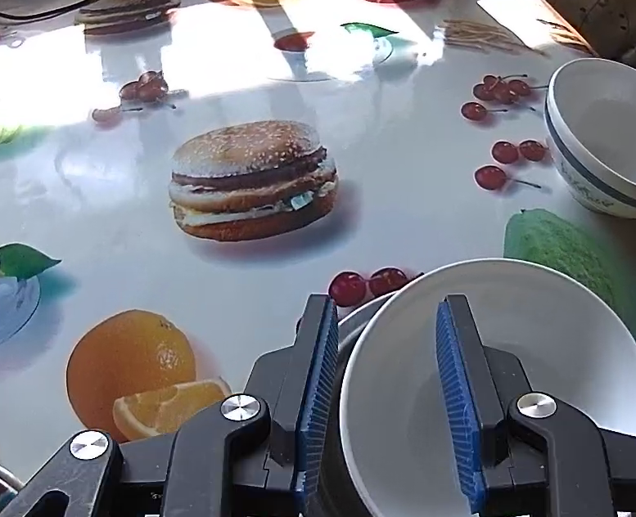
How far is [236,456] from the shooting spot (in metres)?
0.078

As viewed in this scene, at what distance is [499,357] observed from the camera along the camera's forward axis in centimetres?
9.5

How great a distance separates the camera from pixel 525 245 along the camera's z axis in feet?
0.862

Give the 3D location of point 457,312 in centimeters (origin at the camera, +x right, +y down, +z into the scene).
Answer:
(3.1, 1.3, 11.1)

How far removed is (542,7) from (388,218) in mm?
300

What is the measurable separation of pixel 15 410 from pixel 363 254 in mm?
195

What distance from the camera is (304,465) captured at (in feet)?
0.255

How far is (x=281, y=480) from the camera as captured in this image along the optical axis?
74 mm

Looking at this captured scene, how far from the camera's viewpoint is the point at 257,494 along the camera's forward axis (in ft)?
0.239

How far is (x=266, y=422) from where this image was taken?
0.083 metres

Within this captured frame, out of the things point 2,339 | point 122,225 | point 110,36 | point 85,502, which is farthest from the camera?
point 110,36

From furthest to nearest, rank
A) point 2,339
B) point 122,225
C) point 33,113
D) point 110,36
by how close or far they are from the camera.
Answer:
point 110,36, point 33,113, point 122,225, point 2,339

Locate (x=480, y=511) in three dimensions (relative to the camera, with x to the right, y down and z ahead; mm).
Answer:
(24, 41, 70)

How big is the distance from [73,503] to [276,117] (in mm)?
272

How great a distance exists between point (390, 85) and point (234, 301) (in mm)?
185

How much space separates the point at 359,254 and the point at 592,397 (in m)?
0.138

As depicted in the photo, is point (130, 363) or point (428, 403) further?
point (130, 363)

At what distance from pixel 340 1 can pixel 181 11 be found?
0.133m

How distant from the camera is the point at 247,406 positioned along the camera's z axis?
0.279ft

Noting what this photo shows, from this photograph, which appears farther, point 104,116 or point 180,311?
point 104,116

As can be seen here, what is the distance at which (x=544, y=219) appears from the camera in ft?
0.894

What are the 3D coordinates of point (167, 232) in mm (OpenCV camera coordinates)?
(-80, -12, 258)

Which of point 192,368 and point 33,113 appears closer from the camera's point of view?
point 192,368
